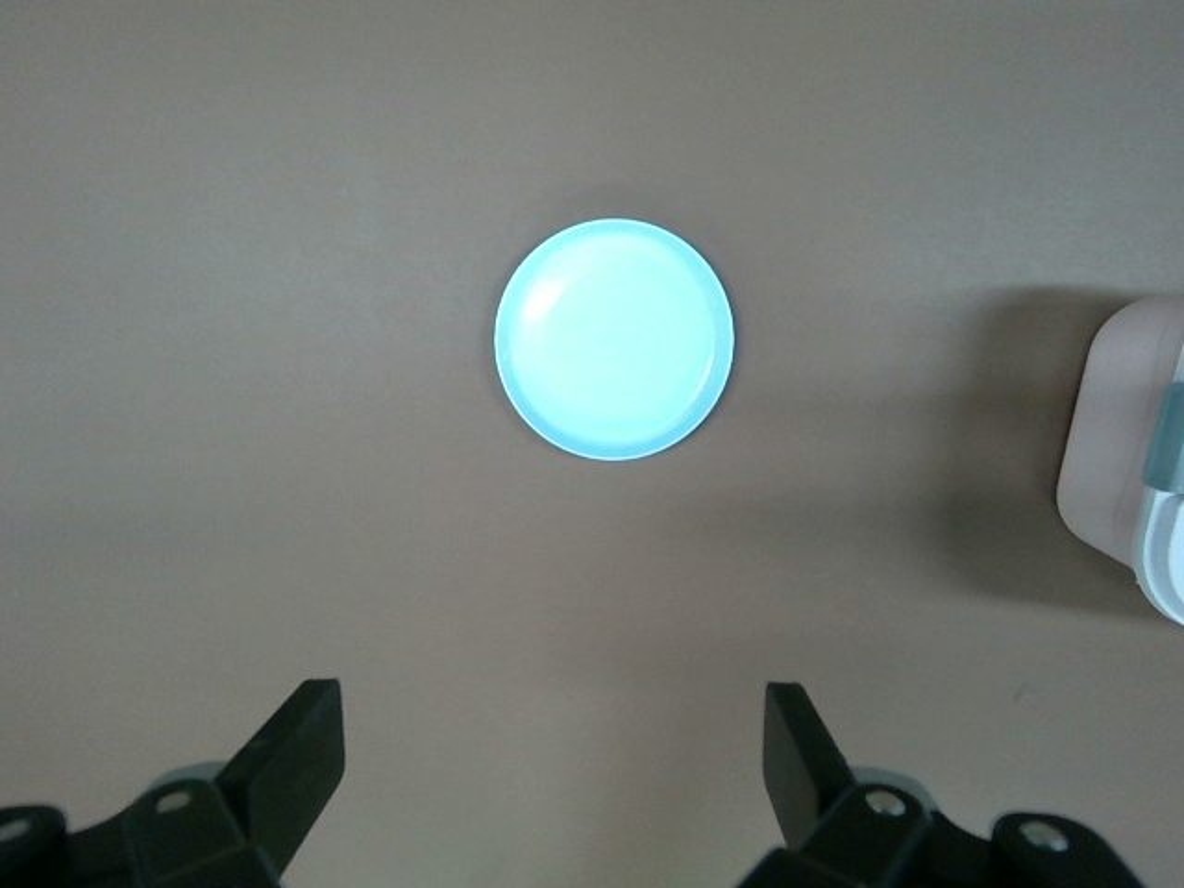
the blue plate at (615, 341) width, estimated: 7.4 inches
the blue plate at (615, 341) depth value: 22.3 inches
the box at (1122, 463) camera range: 19.0 inches
